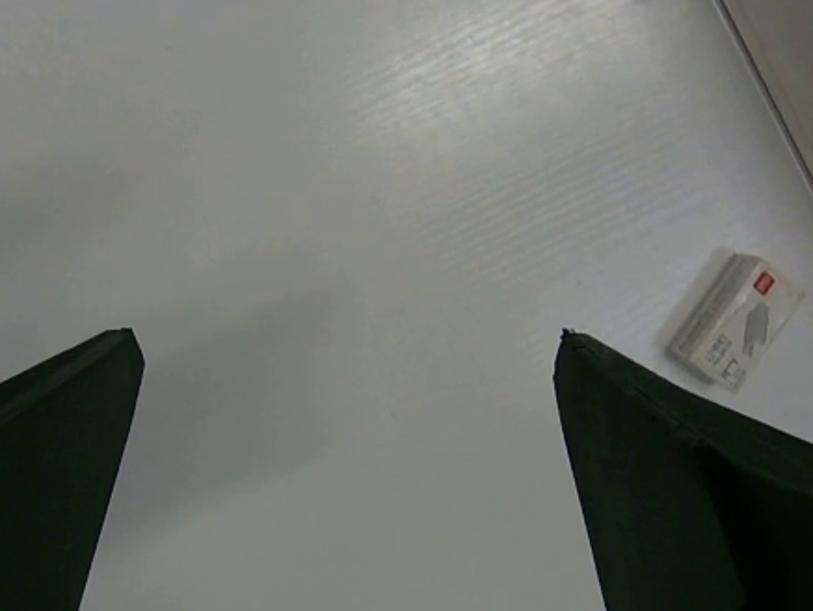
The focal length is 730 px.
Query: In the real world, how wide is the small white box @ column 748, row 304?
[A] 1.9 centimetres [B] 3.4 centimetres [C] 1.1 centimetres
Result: B
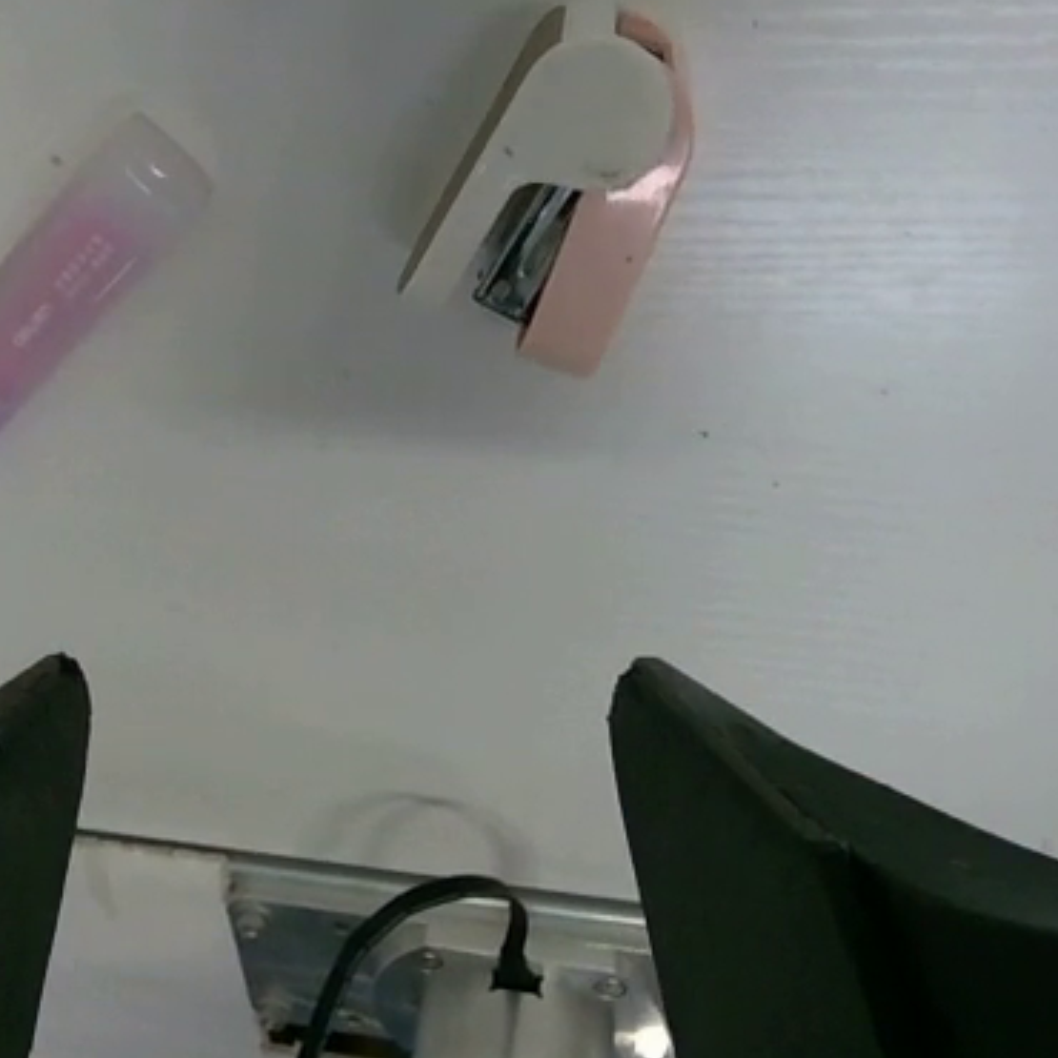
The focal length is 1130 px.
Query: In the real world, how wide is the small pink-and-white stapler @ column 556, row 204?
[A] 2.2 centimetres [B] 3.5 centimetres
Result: B
